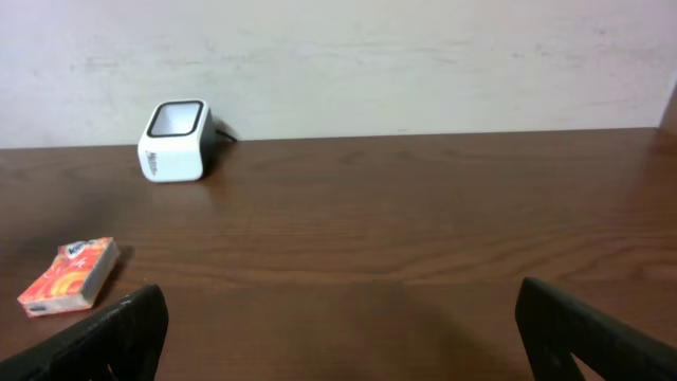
Distance from camera: which is greater, the spot at pixel (131,131) or the spot at pixel (262,167)?
spot at pixel (131,131)
I want to know how far the spot at pixel (616,194) is from the camera. [inches] Roughly is fine. Digits only.
17
Tell me how far into the scene the spot at pixel (106,182) sits, measured from the camera. [inches] Roughly is fine. Digits only.
20
Compute the norm of the vector from the spot at pixel (65,239) to the spot at pixel (262,167). [inches] Roughly is fine. Digits only.
10
Compared with the spot at pixel (146,362), is the spot at pixel (65,239) closer to the camera? True or false?
false
How far apart are the spot at pixel (560,211) and the spot at pixel (146,362) in real space, point to point in inches? Roughly is fine. Digits only.
17
what is distance between the spot at pixel (131,131) and the spot at pixel (106,182)
[inches] Roughly is fine. Digits only.
6
